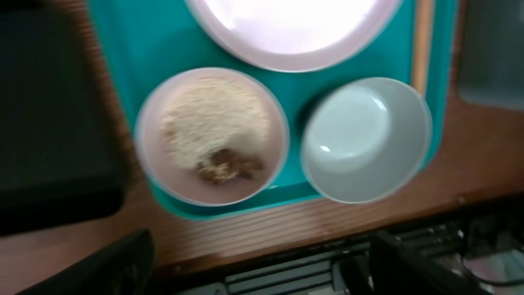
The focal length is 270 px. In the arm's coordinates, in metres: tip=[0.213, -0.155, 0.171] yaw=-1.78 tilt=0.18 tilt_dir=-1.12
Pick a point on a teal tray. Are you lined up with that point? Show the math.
Teal tray: pixel (157, 45)
Going straight down, the gripper lands at: (237, 125)
Error right in the image: about -0.067 m
Error up in the image: about 0.069 m
Image right, in the arm's axes = (cos(yaw), sin(yaw)) = (cos(-1.78), sin(-1.78)) = (-0.208, -0.978)
Image up, in the arm's axes = (-sin(yaw), cos(yaw)) = (0.978, -0.208)
Move = error right * image right + error up * image up = -0.067 * (-0.208, -0.978) + 0.069 * (0.978, -0.208) = (0.081, 0.051) m
New position = tip + move = (0.213, -0.155) + (0.081, 0.051) = (0.294, -0.104) m
Distance to move = sqrt(0.081^2 + 0.051^2) = 0.096 m
Lined up (within 0.02 m)? 0.096 >= 0.02, so no
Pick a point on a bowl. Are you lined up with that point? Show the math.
Bowl: pixel (177, 180)
Going straight down, the gripper lands at: (237, 125)
Error right in the image: about -0.057 m
Error up in the image: about -0.047 m
Image right, in the arm's axes = (cos(yaw), sin(yaw)) = (cos(-1.78), sin(-1.78)) = (-0.208, -0.978)
Image up, in the arm's axes = (-sin(yaw), cos(yaw)) = (0.978, -0.208)
Move = error right * image right + error up * image up = -0.057 * (-0.208, -0.978) + (-0.047) * (0.978, -0.208) = (-0.034, 0.066) m
New position = tip + move = (0.213, -0.155) + (-0.034, 0.066) = (0.179, -0.089) m
Distance to move = sqrt((-0.034)^2 + 0.066^2) = 0.074 m
Lined up (within 0.02 m)? 0.074 >= 0.02, so no
